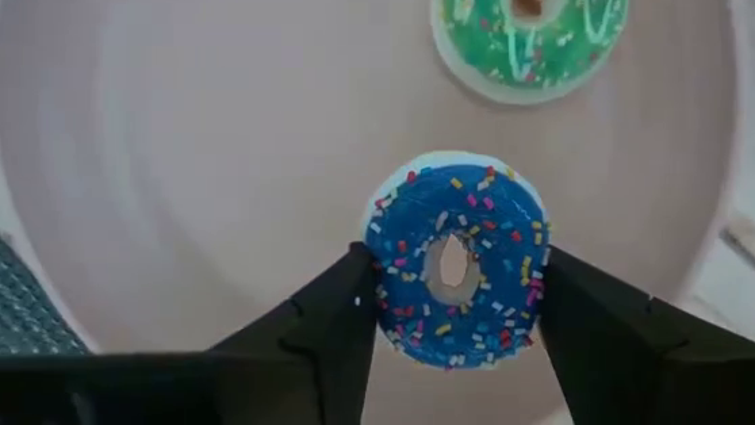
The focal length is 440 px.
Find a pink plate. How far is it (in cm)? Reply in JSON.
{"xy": [181, 141], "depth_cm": 13.6}
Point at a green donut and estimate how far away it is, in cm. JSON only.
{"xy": [532, 6], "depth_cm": 10.6}
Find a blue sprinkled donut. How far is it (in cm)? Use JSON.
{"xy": [455, 263], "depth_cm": 11.9}
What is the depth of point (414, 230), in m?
0.092
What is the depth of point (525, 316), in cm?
9.4
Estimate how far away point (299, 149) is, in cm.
13.3
